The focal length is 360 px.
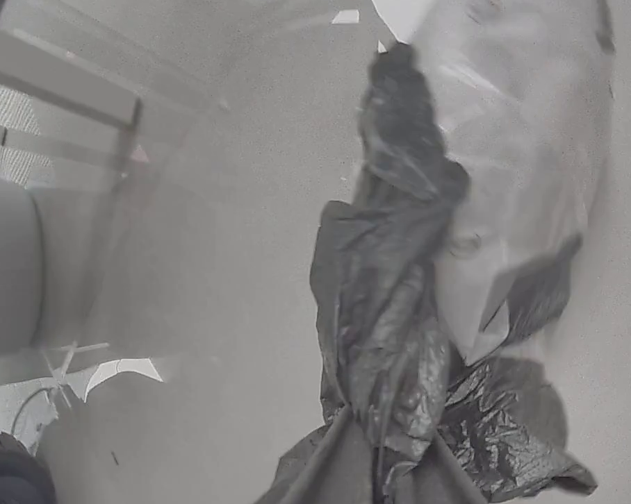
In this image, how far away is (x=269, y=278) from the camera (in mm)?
211

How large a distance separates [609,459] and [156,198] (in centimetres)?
30.4

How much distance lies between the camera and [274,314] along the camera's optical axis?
209mm

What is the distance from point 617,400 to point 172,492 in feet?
0.956

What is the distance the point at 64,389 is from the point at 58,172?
0.675 ft

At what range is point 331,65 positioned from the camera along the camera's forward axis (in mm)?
192

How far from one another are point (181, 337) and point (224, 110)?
152 mm

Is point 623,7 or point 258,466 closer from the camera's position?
point 623,7

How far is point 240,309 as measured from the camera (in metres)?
0.220

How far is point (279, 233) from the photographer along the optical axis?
208 millimetres

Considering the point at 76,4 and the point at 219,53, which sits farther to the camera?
the point at 76,4

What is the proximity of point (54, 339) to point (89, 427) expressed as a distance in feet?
0.296

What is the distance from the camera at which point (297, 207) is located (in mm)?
203

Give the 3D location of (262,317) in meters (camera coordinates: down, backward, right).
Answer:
(0.039, -0.213, -0.032)

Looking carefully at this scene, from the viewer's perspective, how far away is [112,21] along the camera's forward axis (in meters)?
0.290

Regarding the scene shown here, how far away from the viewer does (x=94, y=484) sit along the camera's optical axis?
0.974 ft

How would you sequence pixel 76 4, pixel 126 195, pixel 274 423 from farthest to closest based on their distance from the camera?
pixel 76 4
pixel 126 195
pixel 274 423

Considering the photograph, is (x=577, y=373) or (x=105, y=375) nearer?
(x=577, y=373)

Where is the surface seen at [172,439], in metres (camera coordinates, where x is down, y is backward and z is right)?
(0.134, -0.242, -0.105)

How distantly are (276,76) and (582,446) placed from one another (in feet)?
0.839

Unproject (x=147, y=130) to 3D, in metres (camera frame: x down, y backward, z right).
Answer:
(-0.088, -0.255, -0.129)

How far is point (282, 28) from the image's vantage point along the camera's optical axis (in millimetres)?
205

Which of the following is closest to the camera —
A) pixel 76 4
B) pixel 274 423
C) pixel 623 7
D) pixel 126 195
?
pixel 623 7
